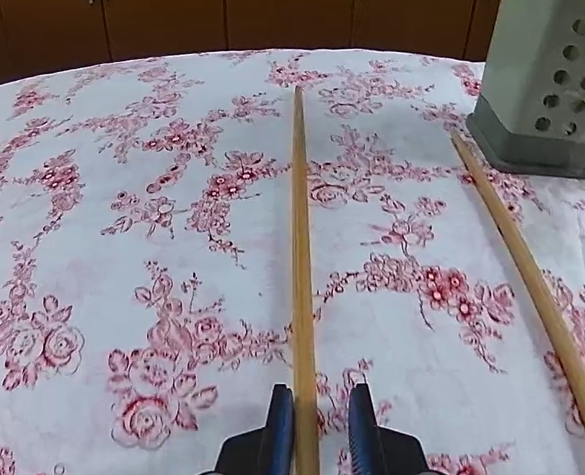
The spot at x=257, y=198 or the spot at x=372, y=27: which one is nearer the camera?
Closer: the spot at x=257, y=198

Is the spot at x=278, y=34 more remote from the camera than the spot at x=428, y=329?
yep

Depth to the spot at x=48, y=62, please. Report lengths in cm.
Estimated at 126.2 cm.

